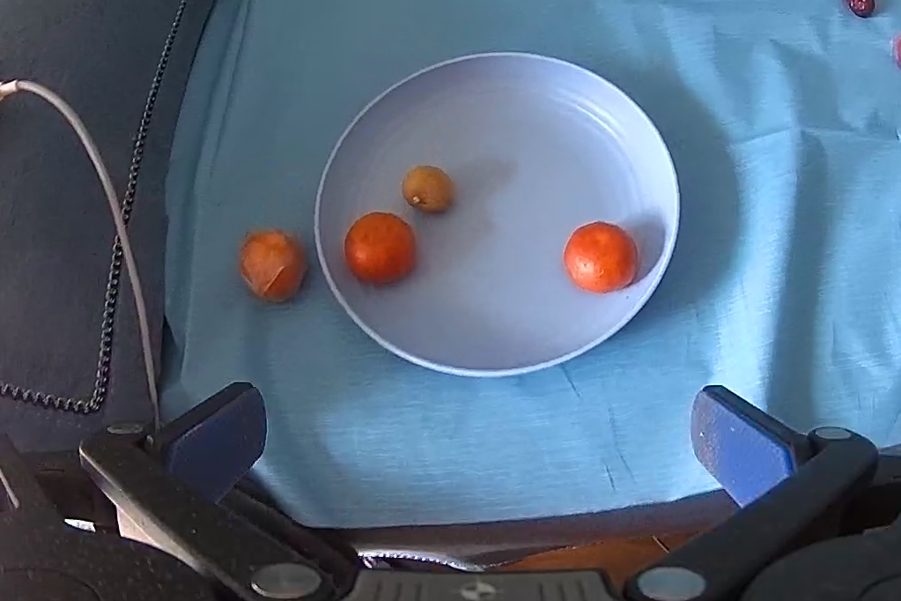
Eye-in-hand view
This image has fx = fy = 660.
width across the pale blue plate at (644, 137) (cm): 19.7
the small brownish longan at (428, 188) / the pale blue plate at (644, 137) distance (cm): 12.4
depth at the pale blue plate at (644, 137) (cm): 35.8
